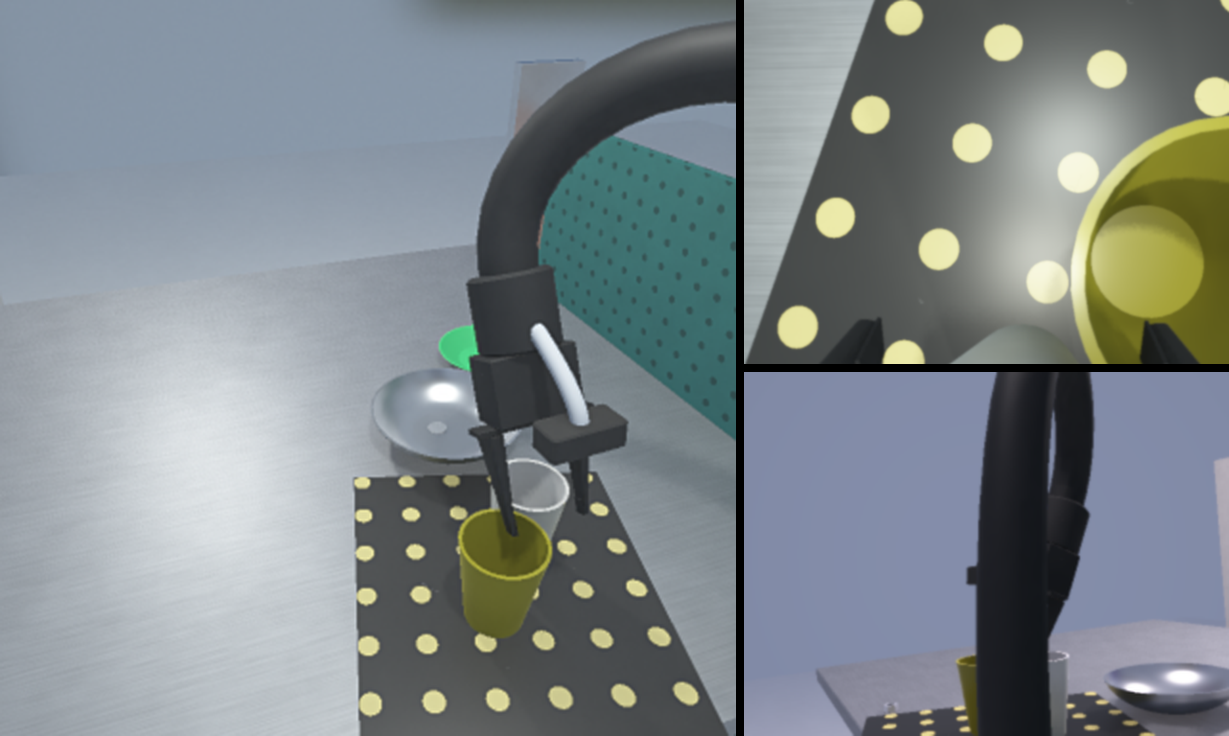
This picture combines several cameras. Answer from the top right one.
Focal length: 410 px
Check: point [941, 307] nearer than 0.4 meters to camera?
Yes
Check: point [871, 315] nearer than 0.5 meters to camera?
Yes
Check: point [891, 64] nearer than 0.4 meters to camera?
Yes
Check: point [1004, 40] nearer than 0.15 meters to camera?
No
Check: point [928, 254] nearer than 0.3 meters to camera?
Yes
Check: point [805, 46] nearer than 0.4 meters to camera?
Yes
